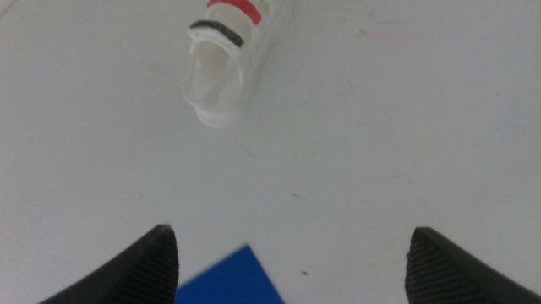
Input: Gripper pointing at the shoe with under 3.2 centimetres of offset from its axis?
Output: No.
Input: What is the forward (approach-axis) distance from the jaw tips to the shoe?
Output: 16.7 centimetres.
